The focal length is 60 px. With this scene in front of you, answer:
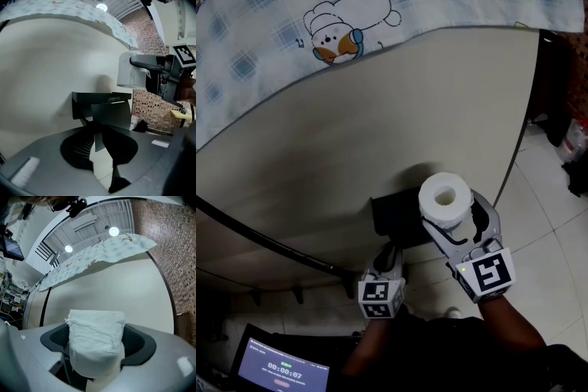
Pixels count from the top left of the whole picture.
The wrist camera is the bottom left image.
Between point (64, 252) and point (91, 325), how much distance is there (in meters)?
4.71

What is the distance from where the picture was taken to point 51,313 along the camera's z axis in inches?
14.68

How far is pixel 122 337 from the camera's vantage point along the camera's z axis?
0.224 ft

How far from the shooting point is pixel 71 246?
2.87 m

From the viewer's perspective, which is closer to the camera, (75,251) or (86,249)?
(86,249)

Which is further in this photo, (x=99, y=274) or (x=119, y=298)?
(x=99, y=274)

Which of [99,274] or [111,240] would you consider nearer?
[99,274]

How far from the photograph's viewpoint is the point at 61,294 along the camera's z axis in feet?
1.30

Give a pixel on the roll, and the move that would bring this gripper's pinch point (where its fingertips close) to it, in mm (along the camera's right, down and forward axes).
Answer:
(95, 343), offset (8, 8, -50)

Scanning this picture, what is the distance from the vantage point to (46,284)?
61.4cm

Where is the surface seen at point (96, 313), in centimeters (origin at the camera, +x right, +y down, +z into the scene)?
(-0.2, 2.7, 7.8)

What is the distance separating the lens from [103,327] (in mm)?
67

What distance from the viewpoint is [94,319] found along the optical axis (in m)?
0.07

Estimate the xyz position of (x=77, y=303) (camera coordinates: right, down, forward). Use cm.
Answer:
(-11.0, 4.8, 29.4)

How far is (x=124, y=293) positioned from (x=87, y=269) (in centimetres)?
26.7

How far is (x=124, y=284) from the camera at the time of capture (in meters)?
0.22

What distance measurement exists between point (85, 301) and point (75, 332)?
215 millimetres

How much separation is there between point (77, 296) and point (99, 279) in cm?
15.3
